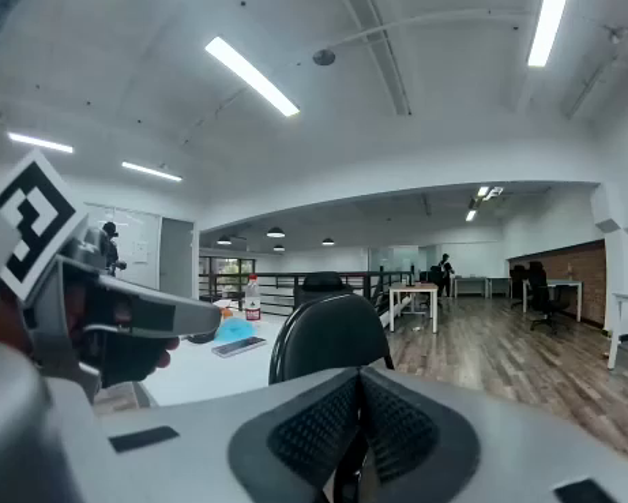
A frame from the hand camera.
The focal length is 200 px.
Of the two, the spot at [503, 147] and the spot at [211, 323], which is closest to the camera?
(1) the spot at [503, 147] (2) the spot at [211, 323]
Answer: (2)
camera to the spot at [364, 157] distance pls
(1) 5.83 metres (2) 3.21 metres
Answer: (2)
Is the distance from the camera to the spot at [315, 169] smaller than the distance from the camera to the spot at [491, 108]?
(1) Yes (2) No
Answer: (2)
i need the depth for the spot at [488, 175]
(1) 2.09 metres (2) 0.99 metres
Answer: (1)
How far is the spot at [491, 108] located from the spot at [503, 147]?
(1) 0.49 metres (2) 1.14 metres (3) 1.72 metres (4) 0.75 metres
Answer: (4)
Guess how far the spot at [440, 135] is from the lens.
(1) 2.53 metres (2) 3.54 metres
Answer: (1)
